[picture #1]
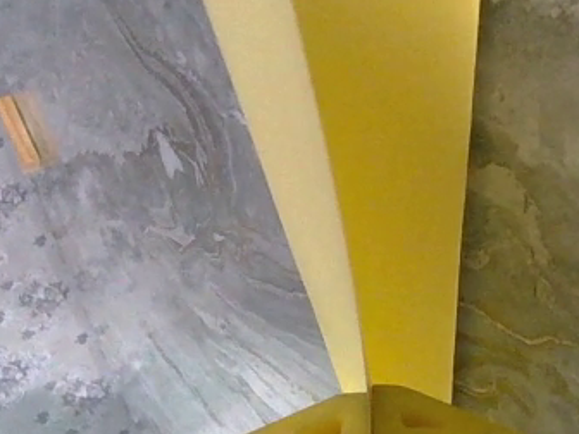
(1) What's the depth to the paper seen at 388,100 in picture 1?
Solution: approx. 10.8 cm
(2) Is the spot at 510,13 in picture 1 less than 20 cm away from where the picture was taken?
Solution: yes
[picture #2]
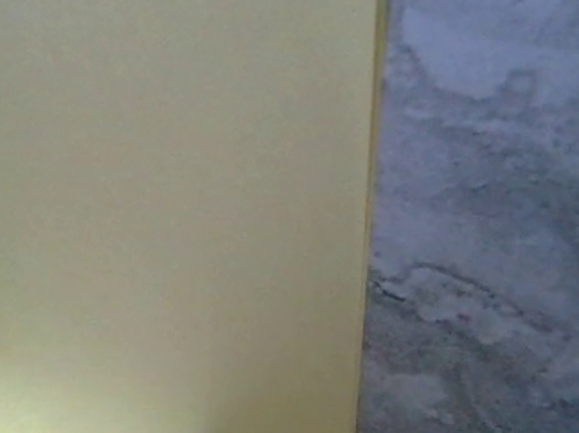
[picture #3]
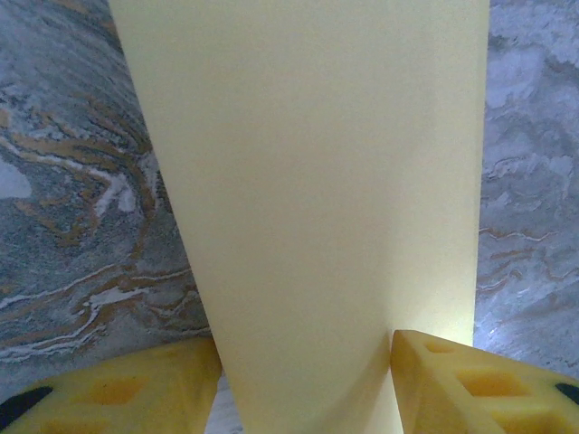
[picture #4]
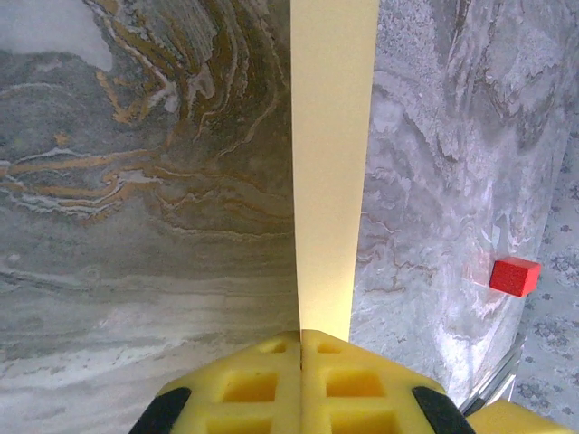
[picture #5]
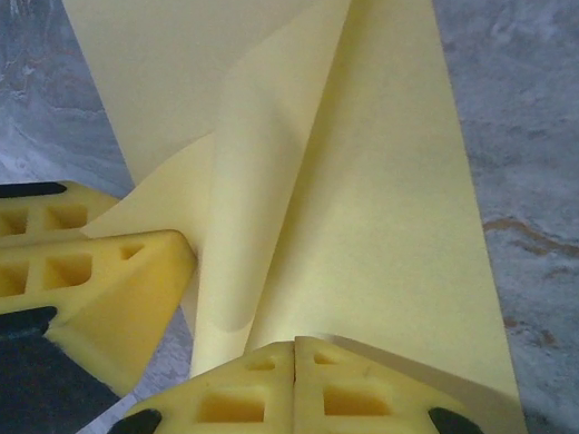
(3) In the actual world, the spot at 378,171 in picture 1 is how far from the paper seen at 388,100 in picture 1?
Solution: approx. 1.5 cm
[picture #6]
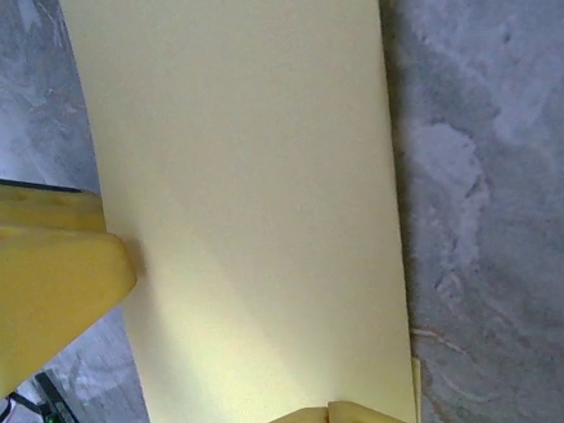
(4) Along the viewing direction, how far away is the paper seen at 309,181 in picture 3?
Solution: approx. 7.3 cm
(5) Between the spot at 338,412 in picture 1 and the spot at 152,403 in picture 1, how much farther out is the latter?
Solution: approx. 47.6 cm
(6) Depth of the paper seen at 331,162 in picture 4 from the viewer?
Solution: approx. 12.6 cm
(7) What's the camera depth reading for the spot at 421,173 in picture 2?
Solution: approx. 6.9 cm
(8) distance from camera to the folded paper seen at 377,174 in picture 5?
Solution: approx. 7.6 cm
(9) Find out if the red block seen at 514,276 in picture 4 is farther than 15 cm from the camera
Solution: yes
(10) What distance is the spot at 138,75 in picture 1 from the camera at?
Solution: approx. 24.1 cm
